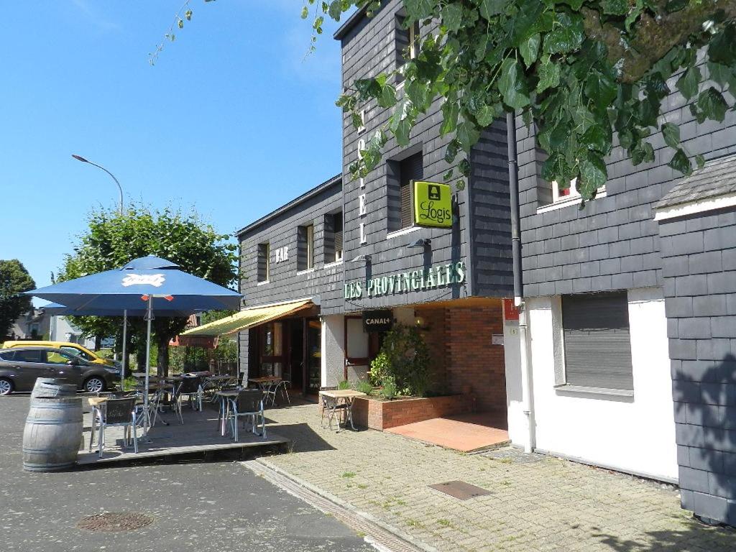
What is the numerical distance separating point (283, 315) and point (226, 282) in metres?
2.95

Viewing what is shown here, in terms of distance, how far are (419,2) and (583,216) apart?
19.6 ft

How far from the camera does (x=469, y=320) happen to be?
12.7 meters

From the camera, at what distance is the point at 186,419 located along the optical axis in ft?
40.3

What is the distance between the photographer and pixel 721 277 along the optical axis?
225 inches

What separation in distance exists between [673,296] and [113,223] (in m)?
14.8

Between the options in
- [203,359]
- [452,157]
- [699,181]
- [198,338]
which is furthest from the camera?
[203,359]

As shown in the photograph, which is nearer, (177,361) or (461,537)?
(461,537)

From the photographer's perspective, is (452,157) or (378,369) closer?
(452,157)

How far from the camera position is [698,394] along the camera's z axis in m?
5.86

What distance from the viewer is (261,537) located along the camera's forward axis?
5.47 meters

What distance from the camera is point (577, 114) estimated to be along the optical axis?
2.80 metres

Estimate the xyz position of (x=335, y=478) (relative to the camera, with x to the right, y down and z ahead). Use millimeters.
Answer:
(-444, 2750, 7859)

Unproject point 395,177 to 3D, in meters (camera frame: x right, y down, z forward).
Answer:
(0.57, -2.03, 11.98)

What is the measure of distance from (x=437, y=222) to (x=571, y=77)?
6432 mm

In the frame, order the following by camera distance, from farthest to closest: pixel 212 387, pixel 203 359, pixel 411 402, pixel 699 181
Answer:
pixel 203 359, pixel 212 387, pixel 411 402, pixel 699 181

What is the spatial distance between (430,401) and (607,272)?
5.15 metres

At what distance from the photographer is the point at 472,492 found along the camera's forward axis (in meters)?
7.02

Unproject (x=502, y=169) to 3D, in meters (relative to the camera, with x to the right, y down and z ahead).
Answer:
(2.32, -1.82, 9.95)

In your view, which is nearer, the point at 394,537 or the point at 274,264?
the point at 394,537

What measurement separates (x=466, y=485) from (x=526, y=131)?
5576 mm

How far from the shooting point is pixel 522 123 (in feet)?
31.1

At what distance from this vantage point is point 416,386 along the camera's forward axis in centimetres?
1202
